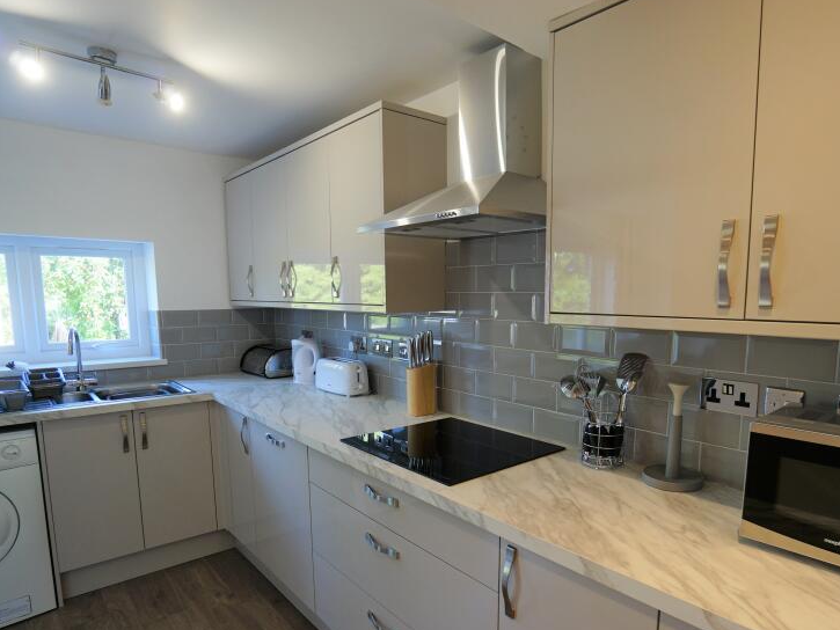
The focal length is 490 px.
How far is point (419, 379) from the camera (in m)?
2.147
